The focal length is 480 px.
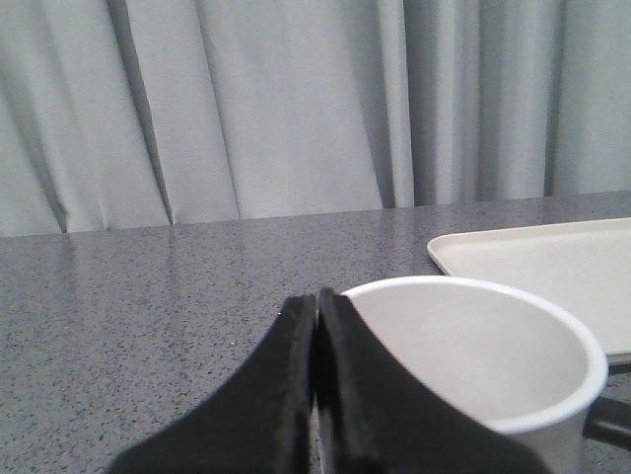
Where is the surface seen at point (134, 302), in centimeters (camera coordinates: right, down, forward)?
(-15.4, 7.4, 41.3)

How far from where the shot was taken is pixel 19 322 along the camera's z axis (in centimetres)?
39.2

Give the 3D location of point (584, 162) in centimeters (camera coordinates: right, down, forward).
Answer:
(35.3, -6.9, 64.3)

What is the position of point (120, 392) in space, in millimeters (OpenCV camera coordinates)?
(-116, 105, 290)

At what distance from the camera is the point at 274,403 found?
70 mm

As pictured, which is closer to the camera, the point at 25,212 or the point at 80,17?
the point at 80,17

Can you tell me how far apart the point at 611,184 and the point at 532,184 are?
109mm

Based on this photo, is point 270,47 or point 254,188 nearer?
point 270,47

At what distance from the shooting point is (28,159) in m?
0.60

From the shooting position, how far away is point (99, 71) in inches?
21.97

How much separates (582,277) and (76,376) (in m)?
0.38

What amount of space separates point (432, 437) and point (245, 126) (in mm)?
562

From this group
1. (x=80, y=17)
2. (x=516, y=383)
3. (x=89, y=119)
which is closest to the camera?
(x=516, y=383)

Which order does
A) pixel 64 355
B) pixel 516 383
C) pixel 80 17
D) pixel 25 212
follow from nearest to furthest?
1. pixel 516 383
2. pixel 64 355
3. pixel 80 17
4. pixel 25 212

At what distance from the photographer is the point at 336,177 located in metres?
0.62

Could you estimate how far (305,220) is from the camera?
1.992ft

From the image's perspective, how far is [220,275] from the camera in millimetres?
457

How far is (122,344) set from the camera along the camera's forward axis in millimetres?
346

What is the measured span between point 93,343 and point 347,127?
1.229 ft

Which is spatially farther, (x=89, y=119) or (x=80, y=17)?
(x=89, y=119)

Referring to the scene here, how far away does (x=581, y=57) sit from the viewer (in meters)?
0.60

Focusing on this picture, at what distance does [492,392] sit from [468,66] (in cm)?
49.6

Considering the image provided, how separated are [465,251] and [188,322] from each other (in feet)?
0.86
